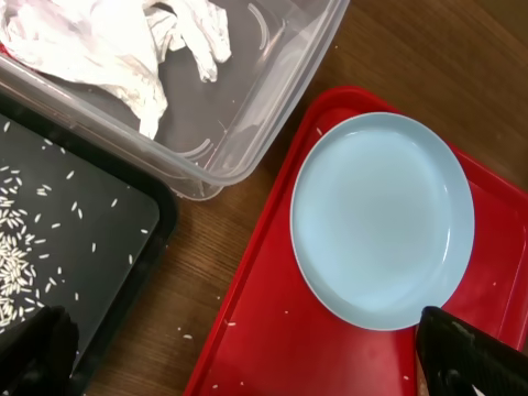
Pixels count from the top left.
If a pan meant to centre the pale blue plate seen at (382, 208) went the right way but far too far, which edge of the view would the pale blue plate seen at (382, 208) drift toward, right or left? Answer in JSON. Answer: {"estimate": "left"}
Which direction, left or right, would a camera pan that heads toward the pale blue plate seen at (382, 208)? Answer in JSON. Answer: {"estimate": "right"}
